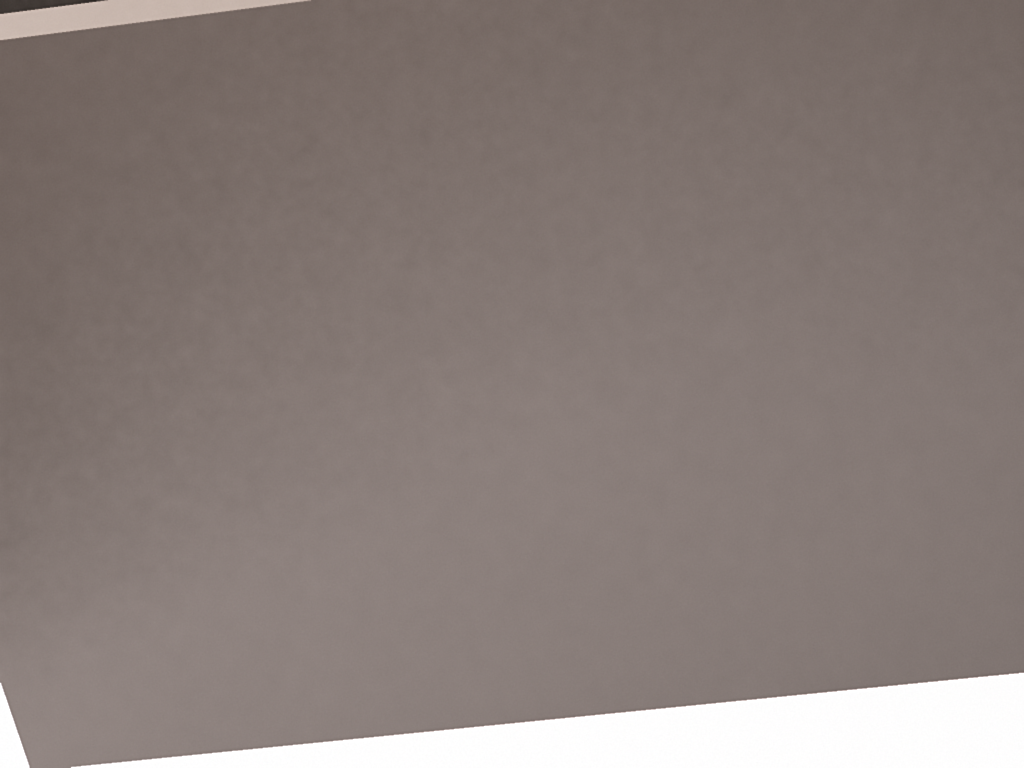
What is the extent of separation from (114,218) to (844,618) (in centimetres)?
12.2

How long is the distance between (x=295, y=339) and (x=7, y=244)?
41 mm

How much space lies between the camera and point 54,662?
0.314 meters

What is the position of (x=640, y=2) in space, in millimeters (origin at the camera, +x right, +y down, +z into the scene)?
(16, -48, 258)

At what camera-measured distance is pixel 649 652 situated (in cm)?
31.2

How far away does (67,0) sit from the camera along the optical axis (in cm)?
36.0

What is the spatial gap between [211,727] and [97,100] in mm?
105

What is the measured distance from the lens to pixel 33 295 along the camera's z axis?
11.05 inches

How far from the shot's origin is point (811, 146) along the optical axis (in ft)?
0.879

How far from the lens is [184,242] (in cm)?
27.6

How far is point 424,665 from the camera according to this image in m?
0.313

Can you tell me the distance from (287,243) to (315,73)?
25 millimetres

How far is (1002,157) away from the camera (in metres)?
0.268

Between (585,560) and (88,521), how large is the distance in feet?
0.238

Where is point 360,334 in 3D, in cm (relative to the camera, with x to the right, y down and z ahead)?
(-2.1, -0.7, 28.3)

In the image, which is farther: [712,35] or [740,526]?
[740,526]

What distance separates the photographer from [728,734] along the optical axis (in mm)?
310

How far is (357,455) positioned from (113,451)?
0.114 feet

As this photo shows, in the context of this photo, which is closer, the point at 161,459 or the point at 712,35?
the point at 712,35

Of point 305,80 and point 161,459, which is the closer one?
point 305,80

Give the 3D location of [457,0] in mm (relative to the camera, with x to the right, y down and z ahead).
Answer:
(-7, -48, 258)
